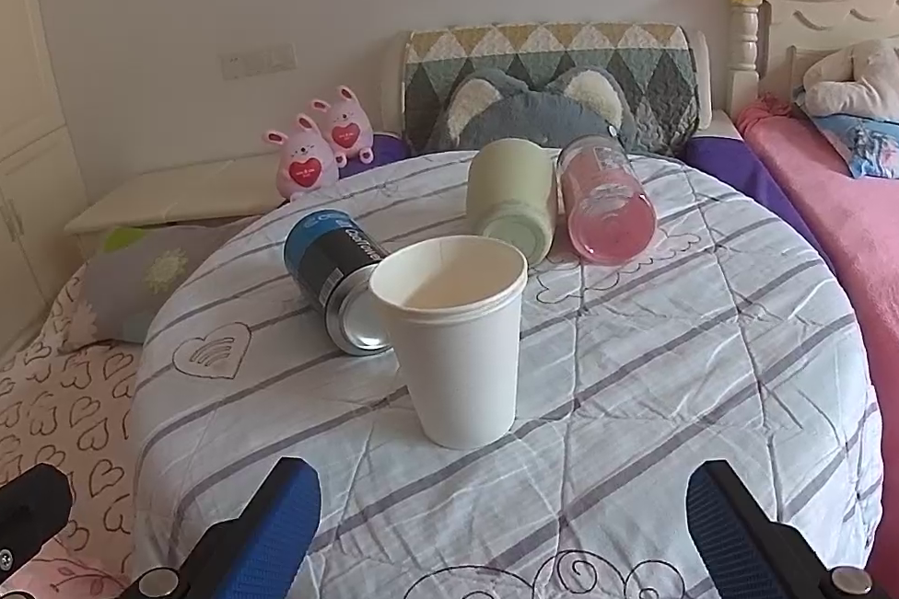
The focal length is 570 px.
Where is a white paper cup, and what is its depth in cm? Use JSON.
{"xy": [472, 356], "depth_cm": 25.4}
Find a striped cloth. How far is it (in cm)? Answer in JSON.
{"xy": [523, 589], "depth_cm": 22.7}
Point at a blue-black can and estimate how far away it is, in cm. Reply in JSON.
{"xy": [329, 252], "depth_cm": 35.7}
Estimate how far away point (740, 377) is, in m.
0.311
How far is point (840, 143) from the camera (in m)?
0.994
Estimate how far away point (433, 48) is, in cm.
121.6
